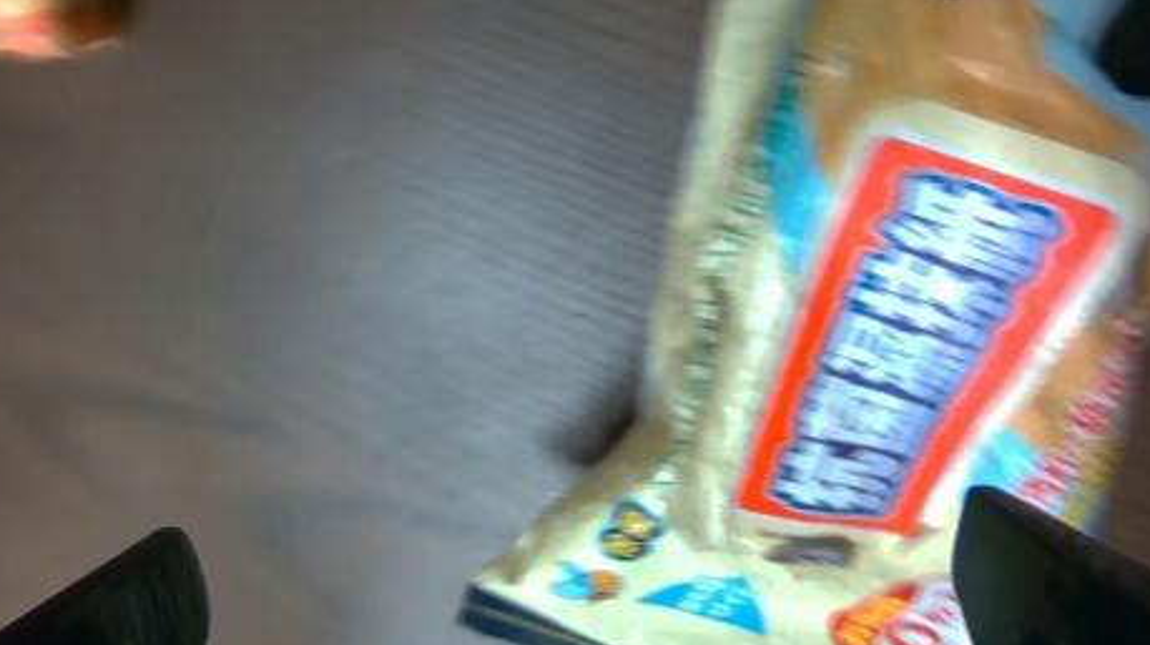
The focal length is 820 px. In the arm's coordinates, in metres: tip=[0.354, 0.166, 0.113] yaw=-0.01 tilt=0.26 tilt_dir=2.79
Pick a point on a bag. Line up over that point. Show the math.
Bag: at (1023, 71)
Spot straight below the gripper: (663, 295)
Error right in the image ~ 0.060 m
Error up in the image ~ 0.053 m
Image right, in the arm's axes = (cos(yaw), sin(yaw)) = (cos(-0.01), sin(-0.01)) = (1.000, -0.010)
Image up, in the arm's axes = (-sin(yaw), cos(yaw)) = (0.010, 1.000)
Move = error right * image right + error up * image up = 0.060 * (1.000, -0.010) + 0.053 * (0.010, 1.000) = (0.061, 0.052) m
Target = tip + move = (0.354, 0.166) + (0.061, 0.052) = (0.415, 0.218) m
Length of the move = sqrt(0.061**2 + 0.052**2) = 0.080 m
Lined up already (within 0.02 m)? 0.080 >= 0.02, so no
